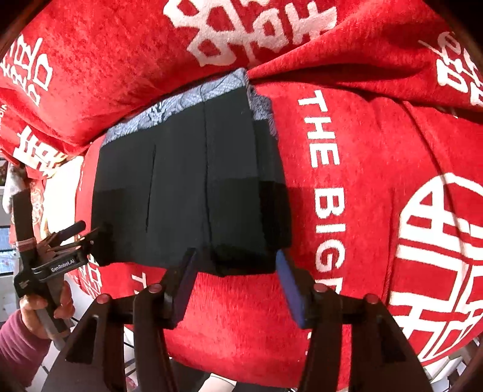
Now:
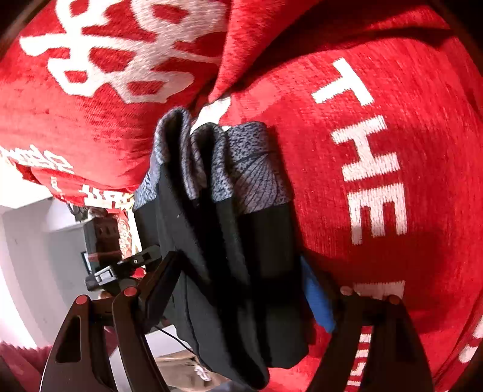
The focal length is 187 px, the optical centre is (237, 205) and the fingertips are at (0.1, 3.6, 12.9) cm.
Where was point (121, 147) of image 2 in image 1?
[128, 82]
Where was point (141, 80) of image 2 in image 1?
[214, 43]
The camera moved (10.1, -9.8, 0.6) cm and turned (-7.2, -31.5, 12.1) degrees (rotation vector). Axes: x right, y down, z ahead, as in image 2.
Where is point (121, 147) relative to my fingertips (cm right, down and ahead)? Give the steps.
Match in image 1: (128, 82)
Lens distortion: too large to triangulate
Depth by eye ≈ 23.7 cm
Right of the camera ≈ -17.8 cm
Down from the camera ≈ -9.0 cm
Offset = (right, down, depth) - fingertips = (-17.8, -9.0, 23.7) - (0.1, 3.6, 12.9) = (-17.9, -12.6, 10.8) cm
Would closing now pinch that exact spot? no
